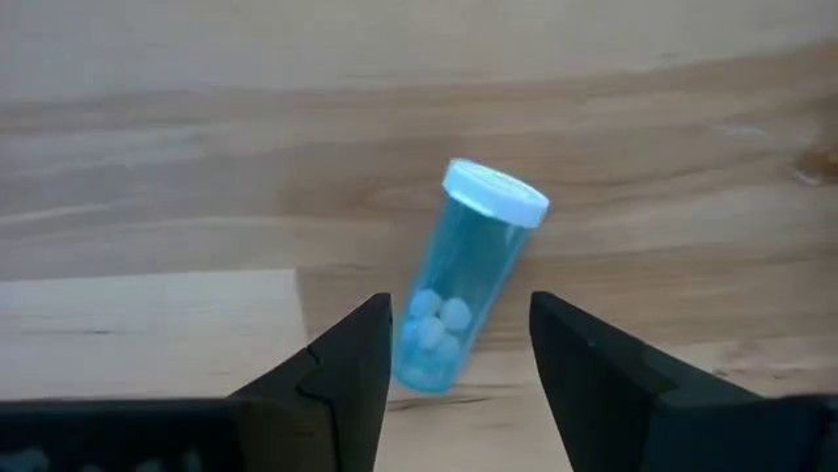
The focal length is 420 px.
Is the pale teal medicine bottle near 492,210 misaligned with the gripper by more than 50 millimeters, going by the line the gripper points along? No.
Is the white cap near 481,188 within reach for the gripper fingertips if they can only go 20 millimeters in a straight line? No.
